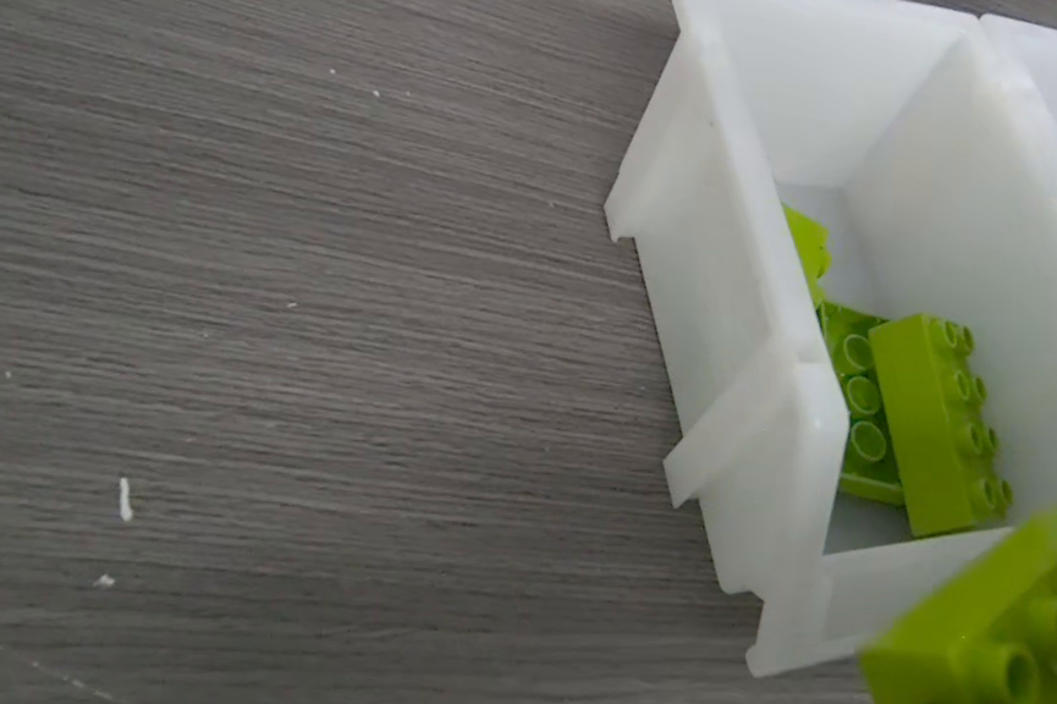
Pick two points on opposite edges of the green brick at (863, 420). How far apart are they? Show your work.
Real span ≈ 6.6 cm
Edges: (849, 308), (873, 498)
Span in the image = √((873 - 849)² + (498 - 308)²) = 192 px
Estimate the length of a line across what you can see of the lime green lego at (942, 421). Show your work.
Real span ≈ 2.9 cm
Edges: (890, 433), (981, 413)
Span in the image = √((981 - 890)² + (433 - 413)²) = 93 px
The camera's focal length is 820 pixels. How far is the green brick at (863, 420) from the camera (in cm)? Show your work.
Depth = focal length · real span / span in the image = 820 · 6.6 / 192 = 28.2 cm
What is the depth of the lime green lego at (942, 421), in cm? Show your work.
Depth = focal length · real span / span in the image = 820 · 2.9 / 93 = 25.6 cm
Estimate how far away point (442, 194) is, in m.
0.267
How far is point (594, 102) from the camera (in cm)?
31.4
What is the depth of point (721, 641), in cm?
23.3
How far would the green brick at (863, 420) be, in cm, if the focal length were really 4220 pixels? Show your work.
Depth = focal length · real span / span in the image = 4220 · 6.6 / 192 = 145.1 cm
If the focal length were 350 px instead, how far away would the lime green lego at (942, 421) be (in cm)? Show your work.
Depth = focal length · real span / span in the image = 350 · 2.9 / 93 = 10.9 cm
